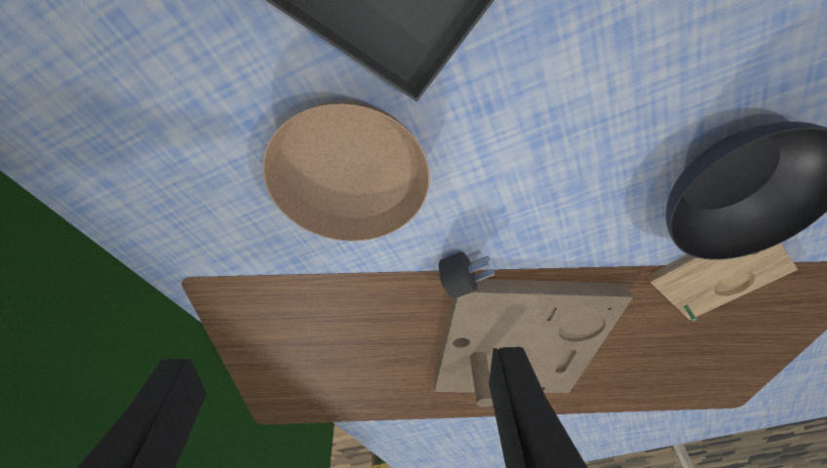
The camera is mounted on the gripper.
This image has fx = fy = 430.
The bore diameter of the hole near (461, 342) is 18 mm.
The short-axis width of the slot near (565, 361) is 12 mm.
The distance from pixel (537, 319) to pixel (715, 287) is 178 mm.
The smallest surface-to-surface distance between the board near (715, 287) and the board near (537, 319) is 19 mm.
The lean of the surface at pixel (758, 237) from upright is 20 deg.
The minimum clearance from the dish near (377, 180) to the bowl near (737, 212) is 176 mm.
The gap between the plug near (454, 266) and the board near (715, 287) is 160 mm.
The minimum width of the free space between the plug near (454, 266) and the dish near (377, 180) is 63 mm.
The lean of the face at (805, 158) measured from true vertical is 48 deg.
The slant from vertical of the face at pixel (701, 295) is 90 deg.
